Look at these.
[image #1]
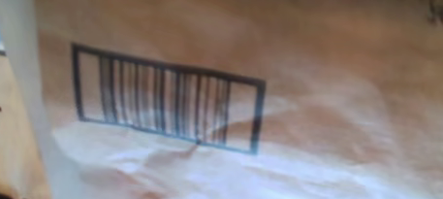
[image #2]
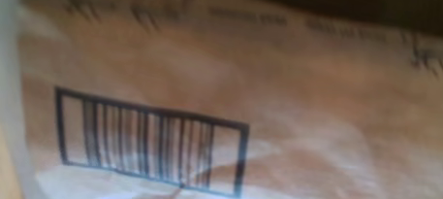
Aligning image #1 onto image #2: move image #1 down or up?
down
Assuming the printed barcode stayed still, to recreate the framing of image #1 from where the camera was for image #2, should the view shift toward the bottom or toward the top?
toward the bottom
